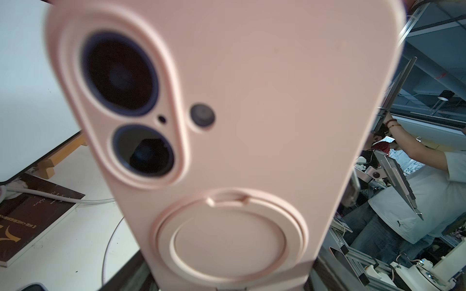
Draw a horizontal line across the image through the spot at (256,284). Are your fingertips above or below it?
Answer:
Above.
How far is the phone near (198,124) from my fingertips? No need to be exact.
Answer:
Approximately 8 centimetres.
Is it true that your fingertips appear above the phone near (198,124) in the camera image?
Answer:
No.
